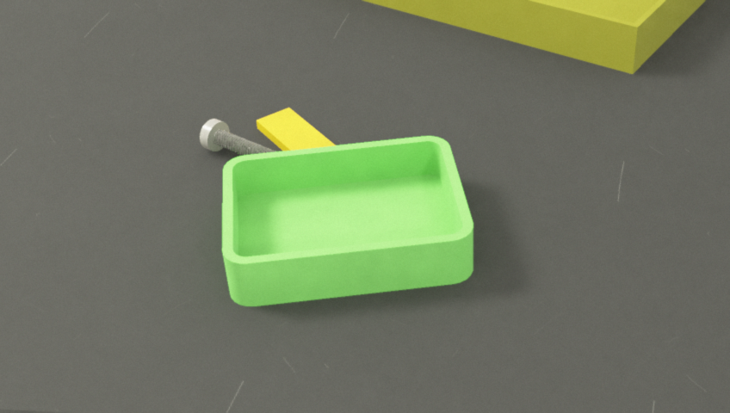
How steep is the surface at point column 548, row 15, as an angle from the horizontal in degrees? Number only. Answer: 90
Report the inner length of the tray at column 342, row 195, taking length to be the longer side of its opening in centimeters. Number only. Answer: 11.6
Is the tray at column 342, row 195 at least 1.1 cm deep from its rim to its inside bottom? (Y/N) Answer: Y
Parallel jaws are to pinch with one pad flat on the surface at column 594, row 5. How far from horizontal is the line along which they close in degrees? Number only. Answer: 90
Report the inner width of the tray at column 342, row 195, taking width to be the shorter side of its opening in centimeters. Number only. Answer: 8.5
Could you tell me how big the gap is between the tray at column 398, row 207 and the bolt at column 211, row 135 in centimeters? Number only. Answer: 1.3
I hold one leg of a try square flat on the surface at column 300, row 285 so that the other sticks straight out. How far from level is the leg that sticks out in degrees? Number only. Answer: 0
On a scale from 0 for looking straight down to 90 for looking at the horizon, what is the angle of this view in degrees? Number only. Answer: 53
